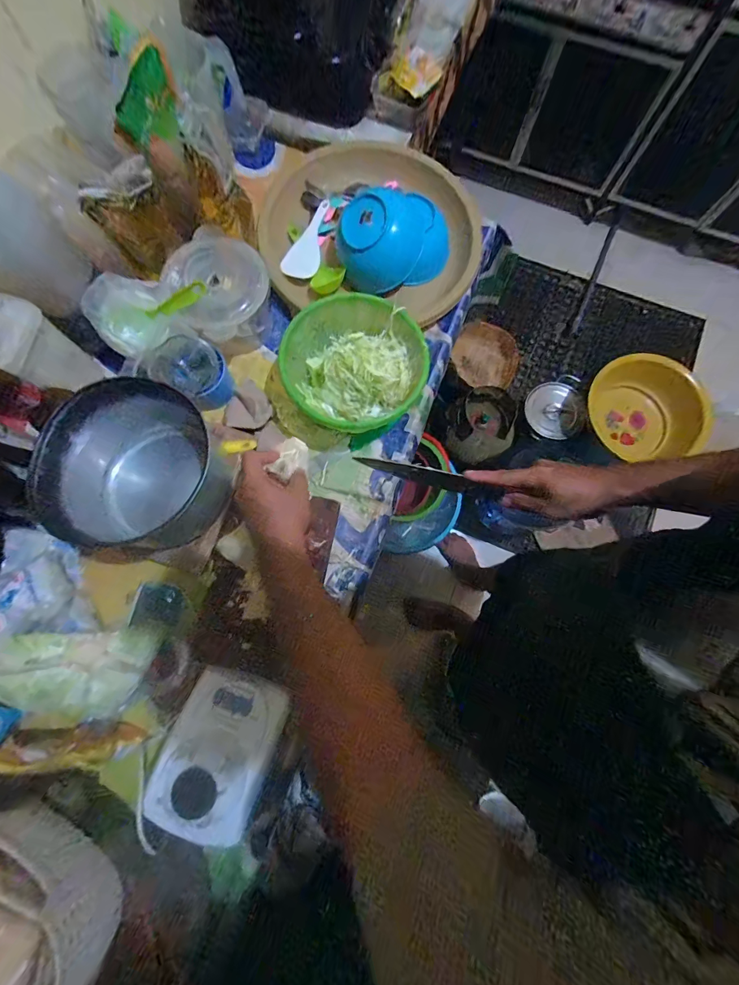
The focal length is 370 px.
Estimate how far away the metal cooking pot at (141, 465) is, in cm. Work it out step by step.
Edges: (27, 470), (233, 470)
True size ≈ 30.7 cm
Size in pixels = 233 - 27 = 206 px
Distance = focal length · true size / size in pixels = 370 · 30.7 / 206 = 55.1 cm
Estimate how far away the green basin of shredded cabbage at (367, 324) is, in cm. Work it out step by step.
Edges: (277, 364), (430, 364)
True size ≈ 26.0 cm
Size in pixels = 430 - 277 = 153 px
Distance = focal length · true size / size in pixels = 370 · 26.0 / 153 = 62.9 cm
